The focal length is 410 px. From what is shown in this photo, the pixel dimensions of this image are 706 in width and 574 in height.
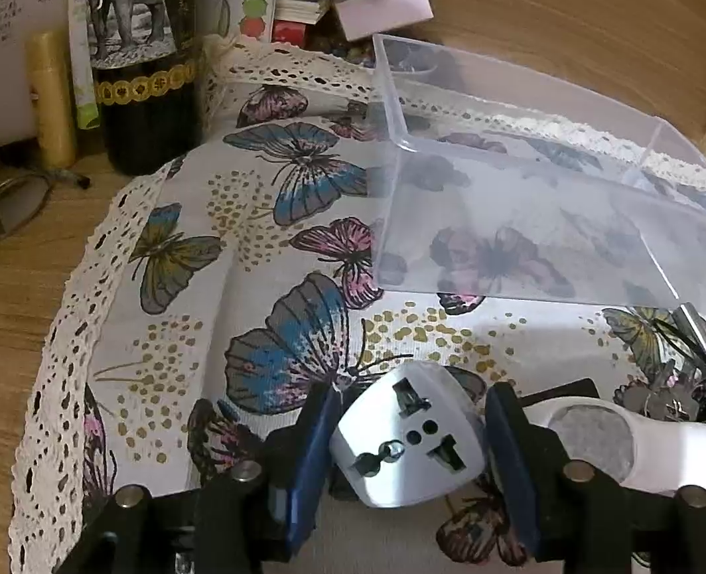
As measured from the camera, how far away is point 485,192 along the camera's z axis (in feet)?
0.446

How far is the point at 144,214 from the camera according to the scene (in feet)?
0.639

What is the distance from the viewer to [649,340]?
17.8cm

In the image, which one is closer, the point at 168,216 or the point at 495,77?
the point at 168,216

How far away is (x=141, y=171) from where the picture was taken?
227 mm

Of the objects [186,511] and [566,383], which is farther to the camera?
[566,383]

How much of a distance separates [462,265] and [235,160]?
14.4 cm

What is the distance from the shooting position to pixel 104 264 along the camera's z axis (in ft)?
0.562

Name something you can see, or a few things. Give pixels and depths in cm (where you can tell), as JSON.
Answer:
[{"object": "butterfly cloth", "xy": [181, 261], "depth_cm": 17.4}, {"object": "clear plastic box", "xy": [546, 207]}, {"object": "white plastic handheld gadget", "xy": [645, 446], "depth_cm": 10.2}, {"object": "white plastic plug adapter", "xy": [410, 446], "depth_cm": 9.5}, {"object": "dark glass bottle", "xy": [144, 28]}]

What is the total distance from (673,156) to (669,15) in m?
0.230

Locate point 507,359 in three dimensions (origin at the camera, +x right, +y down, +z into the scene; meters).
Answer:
(0.065, 0.031, 0.162)

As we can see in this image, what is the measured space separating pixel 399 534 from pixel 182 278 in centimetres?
13.2

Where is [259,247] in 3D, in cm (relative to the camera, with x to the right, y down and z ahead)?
(-4.3, -1.8, 18.5)

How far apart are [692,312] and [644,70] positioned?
343mm

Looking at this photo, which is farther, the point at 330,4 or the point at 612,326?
the point at 330,4

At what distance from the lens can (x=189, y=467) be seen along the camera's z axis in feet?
0.366

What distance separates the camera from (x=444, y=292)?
0.594 ft

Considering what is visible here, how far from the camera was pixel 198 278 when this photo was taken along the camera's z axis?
16.7 centimetres
